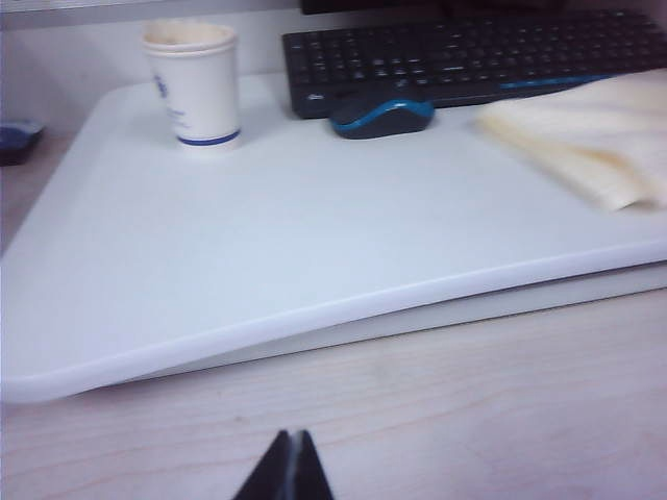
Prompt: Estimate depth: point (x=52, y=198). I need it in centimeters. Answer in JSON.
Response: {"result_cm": 32.9}

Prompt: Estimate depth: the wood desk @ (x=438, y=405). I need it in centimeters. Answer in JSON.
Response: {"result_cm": 25.3}

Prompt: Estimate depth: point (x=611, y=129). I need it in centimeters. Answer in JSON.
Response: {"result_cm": 37.8}

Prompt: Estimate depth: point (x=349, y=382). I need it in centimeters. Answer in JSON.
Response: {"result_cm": 26.5}

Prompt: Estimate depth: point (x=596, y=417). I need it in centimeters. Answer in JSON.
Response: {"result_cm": 24.6}

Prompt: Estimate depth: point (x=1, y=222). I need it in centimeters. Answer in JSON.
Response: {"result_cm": 40.2}

